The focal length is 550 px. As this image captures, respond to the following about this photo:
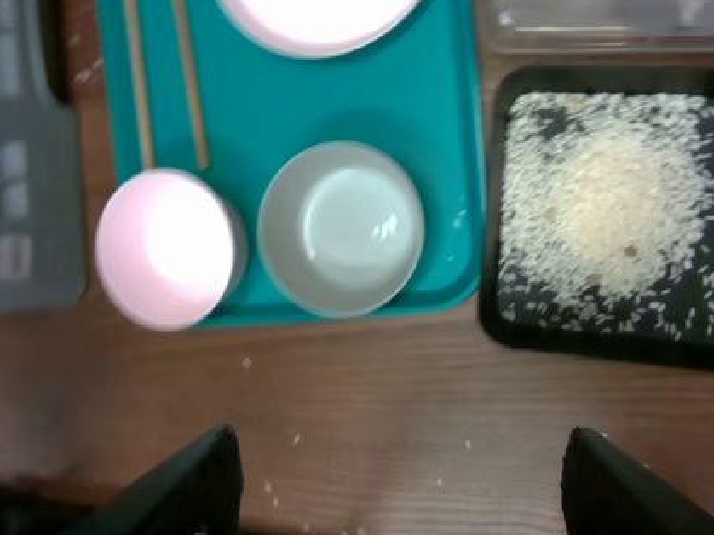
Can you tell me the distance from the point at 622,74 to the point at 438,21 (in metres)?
0.134

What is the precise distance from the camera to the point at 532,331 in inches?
15.20

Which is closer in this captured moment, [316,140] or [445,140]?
[445,140]

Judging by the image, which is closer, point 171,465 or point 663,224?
point 171,465

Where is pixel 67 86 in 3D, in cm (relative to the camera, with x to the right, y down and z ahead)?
(-25.5, -16.1, 50.2)

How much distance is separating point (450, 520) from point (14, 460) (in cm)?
41.8

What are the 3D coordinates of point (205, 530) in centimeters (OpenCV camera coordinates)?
(-2.2, 3.9, 8.4)

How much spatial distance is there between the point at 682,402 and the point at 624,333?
0.203 ft

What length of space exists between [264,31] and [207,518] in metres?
0.404

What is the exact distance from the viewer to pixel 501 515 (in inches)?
16.06

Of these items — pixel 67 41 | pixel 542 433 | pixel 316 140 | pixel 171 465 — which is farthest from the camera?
pixel 67 41

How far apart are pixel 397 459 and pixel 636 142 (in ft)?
0.950

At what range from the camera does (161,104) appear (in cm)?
47.0

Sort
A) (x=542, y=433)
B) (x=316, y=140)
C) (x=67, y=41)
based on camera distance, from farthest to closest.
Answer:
(x=67, y=41), (x=316, y=140), (x=542, y=433)

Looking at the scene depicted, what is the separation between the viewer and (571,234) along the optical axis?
14.58 inches

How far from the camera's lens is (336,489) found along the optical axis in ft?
1.474

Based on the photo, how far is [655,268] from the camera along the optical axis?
1.167 ft

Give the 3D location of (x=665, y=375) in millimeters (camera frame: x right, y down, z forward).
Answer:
(211, 74, 364)

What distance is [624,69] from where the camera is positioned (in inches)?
13.96

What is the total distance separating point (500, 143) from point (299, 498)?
32.3 centimetres

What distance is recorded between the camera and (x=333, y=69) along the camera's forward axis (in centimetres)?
42.2

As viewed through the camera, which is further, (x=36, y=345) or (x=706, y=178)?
(x=36, y=345)

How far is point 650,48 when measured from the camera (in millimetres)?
349
